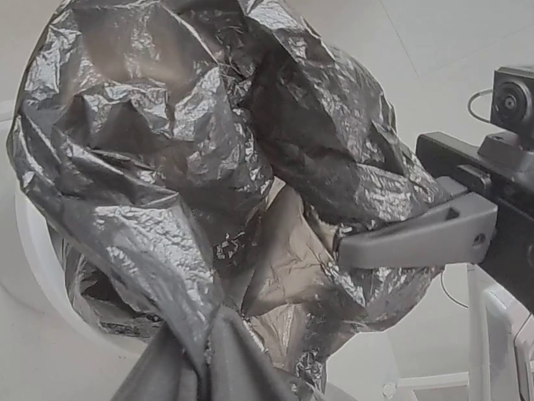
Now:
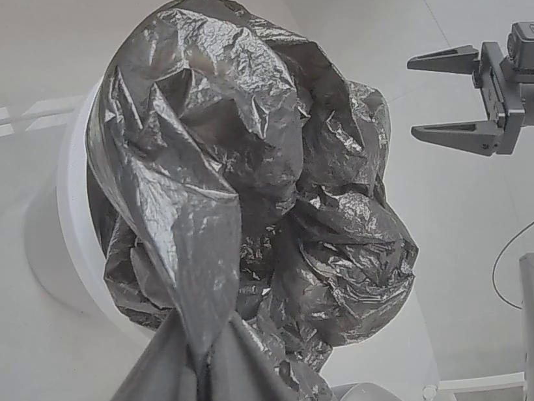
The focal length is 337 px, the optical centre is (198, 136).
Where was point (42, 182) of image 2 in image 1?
[4, 185]
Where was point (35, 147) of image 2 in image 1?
out of view
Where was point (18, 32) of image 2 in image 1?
out of view
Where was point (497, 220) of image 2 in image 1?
hidden
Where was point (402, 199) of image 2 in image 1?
hidden
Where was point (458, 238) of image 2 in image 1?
hidden
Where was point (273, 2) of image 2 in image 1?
hidden
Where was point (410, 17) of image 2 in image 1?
[372, 28]
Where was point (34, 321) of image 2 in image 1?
out of view
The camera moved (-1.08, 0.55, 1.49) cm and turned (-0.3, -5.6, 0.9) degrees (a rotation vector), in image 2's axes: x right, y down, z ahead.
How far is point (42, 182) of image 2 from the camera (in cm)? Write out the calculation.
Same point in image 1: (4, 185)
Lens distortion: too large to triangulate
Depth by eye ≈ 39.4 cm
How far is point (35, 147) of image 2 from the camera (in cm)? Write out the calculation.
Same point in image 1: out of view, so can't triangulate
Depth by eye ≈ 40.3 cm
